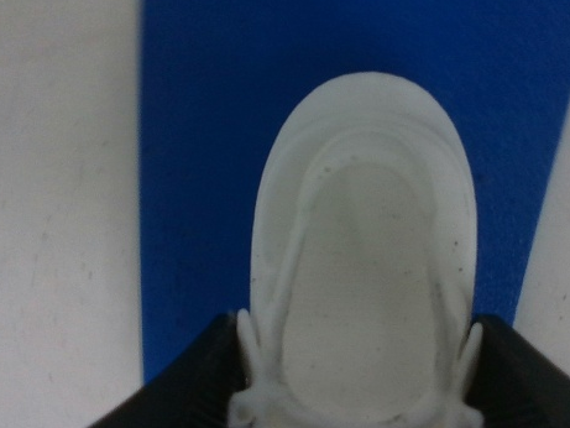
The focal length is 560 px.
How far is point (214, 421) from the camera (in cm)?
9.4
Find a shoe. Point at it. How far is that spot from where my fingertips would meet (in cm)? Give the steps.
Where the fingertips would meet: pixel (346, 372), depth ≈ 11.9 cm
Shoe: pixel (360, 346), depth ≈ 14.0 cm
Ahead = object depth - fingertip depth = 14.0 - 11.9 = 2.1 cm
Right of the fingertips ≈ 0.5 cm
Down from the fingertips ≈ -0.1 cm
Total distance = √(ahead² + right² + down²) = √(2.1² + 0.5² + (-0.1)²) = 2.2 cm
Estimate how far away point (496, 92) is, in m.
0.130
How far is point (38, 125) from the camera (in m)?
0.144
